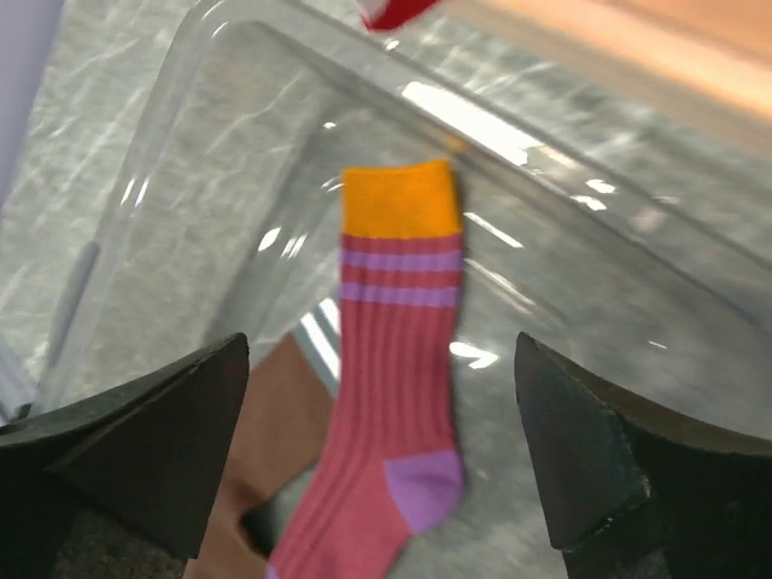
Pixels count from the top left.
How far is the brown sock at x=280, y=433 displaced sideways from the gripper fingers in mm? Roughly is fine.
73 mm to the left

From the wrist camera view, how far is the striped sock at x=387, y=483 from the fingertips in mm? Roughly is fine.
160 mm

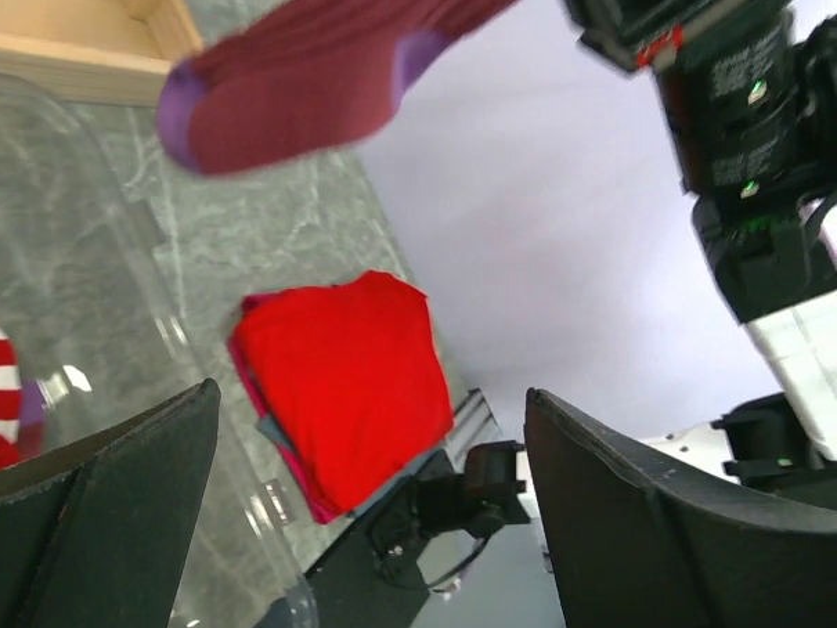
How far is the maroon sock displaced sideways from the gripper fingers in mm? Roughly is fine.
30 mm to the left

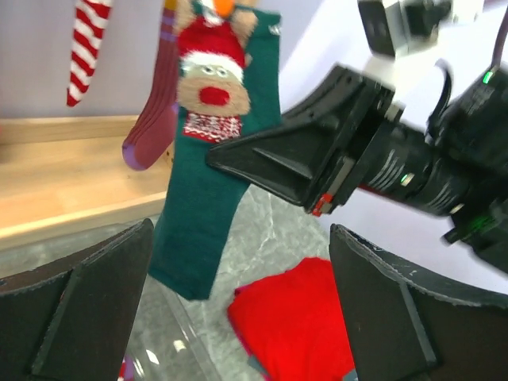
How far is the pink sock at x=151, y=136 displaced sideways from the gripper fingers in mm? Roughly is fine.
174 mm to the left

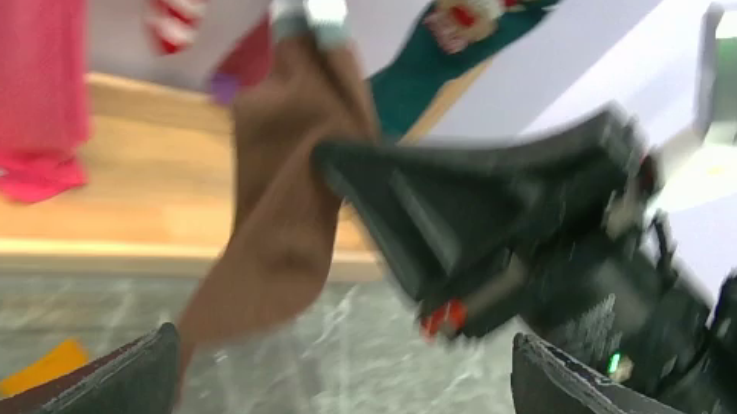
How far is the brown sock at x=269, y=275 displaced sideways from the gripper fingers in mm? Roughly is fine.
40 mm to the left

